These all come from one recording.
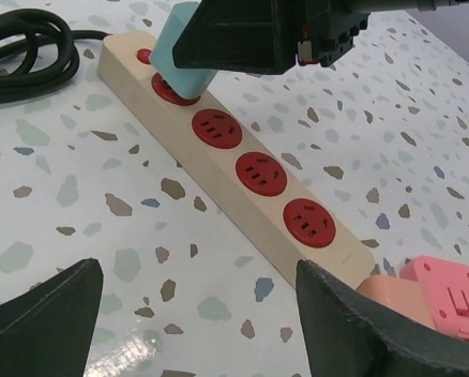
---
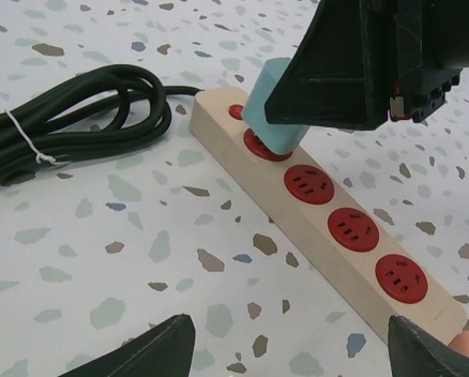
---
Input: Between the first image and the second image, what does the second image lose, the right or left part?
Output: right
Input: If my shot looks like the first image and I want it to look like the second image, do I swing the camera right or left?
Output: left
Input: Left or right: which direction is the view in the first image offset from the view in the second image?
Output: right
